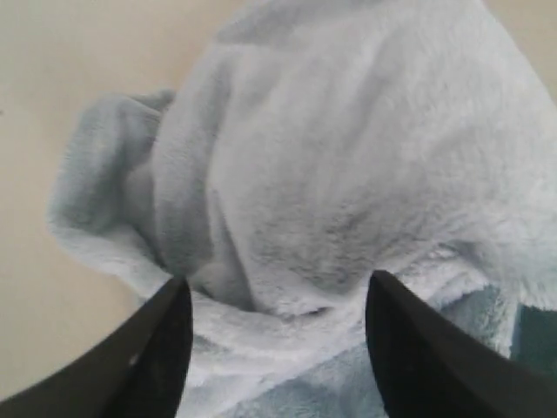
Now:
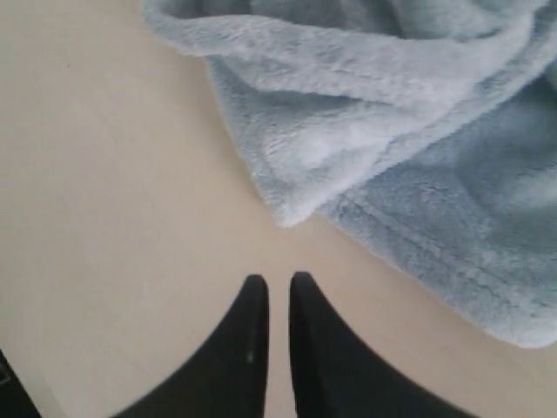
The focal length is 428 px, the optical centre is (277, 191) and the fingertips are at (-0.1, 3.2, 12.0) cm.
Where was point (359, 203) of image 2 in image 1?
[252, 415]
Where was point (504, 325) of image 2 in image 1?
out of view
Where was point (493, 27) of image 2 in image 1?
[319, 306]
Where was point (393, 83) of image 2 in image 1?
[233, 346]
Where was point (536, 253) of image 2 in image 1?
out of view
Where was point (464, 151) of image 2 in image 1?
[350, 374]
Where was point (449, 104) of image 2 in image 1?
[298, 360]
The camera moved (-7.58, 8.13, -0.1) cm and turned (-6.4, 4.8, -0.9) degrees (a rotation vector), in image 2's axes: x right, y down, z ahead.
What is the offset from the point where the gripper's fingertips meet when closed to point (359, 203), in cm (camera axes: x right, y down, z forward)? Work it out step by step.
In image 1: (252, 415)
Lens distortion: small
Without the rotation = (252, 415) rotated by (6.4, -4.8, 0.9) degrees = (215, 358)
Shift in y = 358 - 203 = 155 px
Pixels from centre = 358 - 191 = 167 px
Depth = (focal length * move down - pixels from centre * move ahead) / shift = (428 * 8.13 - 167 * (-0.1)) / 155 = (3479.64 - (-16.7)) / 155 = 3496.34 / 155 = 22.6 cm
Right of the camera = (x - centre x) * depth / focal length = (359 - 277) * 22.6 / 428 = 4.3 cm
Down from the camera = (y - centre y) * depth / focal length = (203 - 191) * 22.6 / 428 = 0.6 cm
From the fingertips = (right, down, depth) - fingertips = (4.3, 0.6, 22.6) - (-0.1, 3.2, 12.0) = (4.4, -2.6, 10.6) cm
Would the fingertips close on that exact spot? no
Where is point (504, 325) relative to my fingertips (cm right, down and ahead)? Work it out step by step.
In image 1: out of view, so can't triangulate
Depth: about 17.9 cm
Right of the camera = (x - centre x) * depth / focal length = (504 - 277) * 17.9 / 428 = 9.5 cm
Down from the camera = (y - centre y) * depth / focal length = (325 - 191) * 17.9 / 428 = 5.6 cm
From the fingertips = (right, down, depth) - fingertips = (9.5, 5.6, 17.9) - (-0.1, 3.2, 12.0) = (9.6, 2.4, 5.9) cm
Would the fingertips close on that exact spot? no
